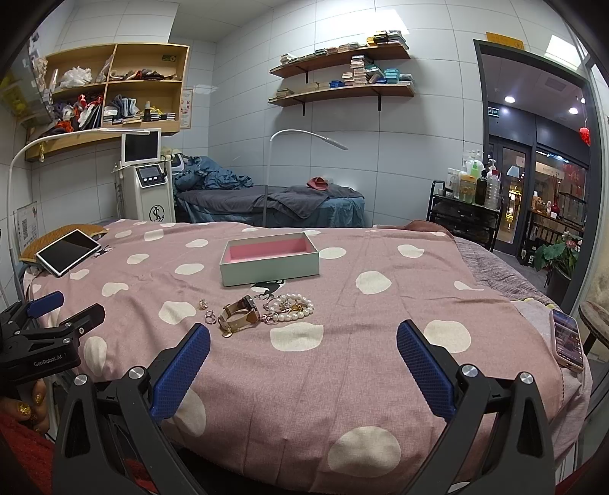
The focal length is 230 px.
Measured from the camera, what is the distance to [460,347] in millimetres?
227

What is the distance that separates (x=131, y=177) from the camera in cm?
121.8

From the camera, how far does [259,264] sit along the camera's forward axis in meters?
0.45

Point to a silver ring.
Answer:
(210, 316)

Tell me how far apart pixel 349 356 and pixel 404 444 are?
12.4cm

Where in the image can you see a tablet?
(68, 251)

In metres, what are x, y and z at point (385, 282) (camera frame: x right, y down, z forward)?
(0.151, 0.047, 0.411)

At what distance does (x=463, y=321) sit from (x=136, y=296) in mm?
556

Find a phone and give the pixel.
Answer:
(567, 339)

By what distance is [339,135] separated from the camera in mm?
1605

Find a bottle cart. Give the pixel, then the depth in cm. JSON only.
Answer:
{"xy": [466, 213], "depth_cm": 82.3}

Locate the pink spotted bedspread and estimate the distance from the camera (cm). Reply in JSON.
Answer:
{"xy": [354, 362], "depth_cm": 24.1}

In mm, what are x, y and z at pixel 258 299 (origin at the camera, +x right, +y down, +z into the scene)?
(-78, 74, 394)

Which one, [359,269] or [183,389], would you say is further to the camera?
[359,269]

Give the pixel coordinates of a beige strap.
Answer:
[239,314]

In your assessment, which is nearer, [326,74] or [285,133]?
[326,74]

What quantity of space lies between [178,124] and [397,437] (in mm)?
2240

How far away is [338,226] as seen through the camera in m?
1.25

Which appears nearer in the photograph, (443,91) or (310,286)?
(310,286)

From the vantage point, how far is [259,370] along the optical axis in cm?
23.3

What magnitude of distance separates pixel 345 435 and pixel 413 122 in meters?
1.64

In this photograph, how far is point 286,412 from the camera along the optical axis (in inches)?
7.37

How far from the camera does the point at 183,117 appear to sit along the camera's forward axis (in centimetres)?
231.9
